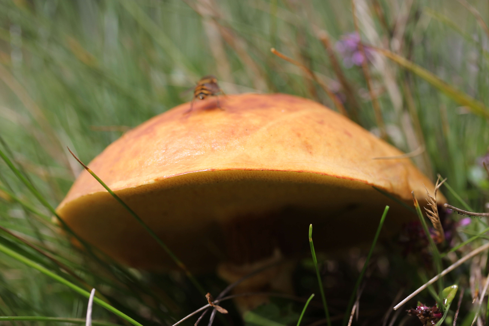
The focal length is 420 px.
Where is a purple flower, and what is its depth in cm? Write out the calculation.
Pixel: (351, 50)
Opposite edges: (343, 35), (361, 65)
Span in the image = √((361 − 343)² + (65 − 35)²) = 35 px
Real span ≈ 1.3 cm
Depth = focal length × real span / span in the image = 420 × 1.3 / 35 = 15.6 cm
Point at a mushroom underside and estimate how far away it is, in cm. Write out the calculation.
Pixel: (232, 216)
Opposite edges: (68, 224), (405, 209)
Span in the image = √((405 − 68)² + (224 − 209)²) = 337 px
Real span ≈ 8.8 cm
Depth = focal length × real span / span in the image = 420 × 8.8 / 337 = 11.0 cm
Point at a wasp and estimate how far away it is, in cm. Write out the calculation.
Pixel: (206, 90)
Opposite edges: (184, 113), (216, 80)
Span in the image = √((216 − 184)² + (113 − 80)²) = 46 px
Real span ≈ 1.1 cm
Depth = focal length × real span / span in the image = 420 × 1.1 / 46 = 10.0 cm
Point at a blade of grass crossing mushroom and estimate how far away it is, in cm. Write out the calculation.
Pixel: (145, 227)
Opposite edges: (68, 147), (206, 293)
Span in the image = √((206 − 68)² + (293 − 147)²) = 201 px
Real span ≈ 4.5 cm
Depth = focal length × real span / span in the image = 420 × 4.5 / 201 = 9.4 cm
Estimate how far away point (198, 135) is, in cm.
8.5
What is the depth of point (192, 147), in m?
0.082
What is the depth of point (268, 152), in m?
0.081
